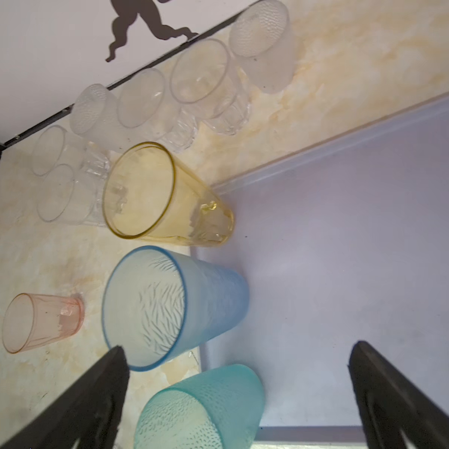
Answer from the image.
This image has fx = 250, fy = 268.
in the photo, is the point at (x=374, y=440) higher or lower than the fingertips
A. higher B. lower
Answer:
B.
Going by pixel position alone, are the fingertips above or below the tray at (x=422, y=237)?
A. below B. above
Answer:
A.
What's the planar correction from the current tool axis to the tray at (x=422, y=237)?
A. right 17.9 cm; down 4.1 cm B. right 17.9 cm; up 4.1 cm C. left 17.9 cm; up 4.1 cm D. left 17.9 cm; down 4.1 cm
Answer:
A.
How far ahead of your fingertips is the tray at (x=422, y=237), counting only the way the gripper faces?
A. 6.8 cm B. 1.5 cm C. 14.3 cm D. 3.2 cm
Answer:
C.
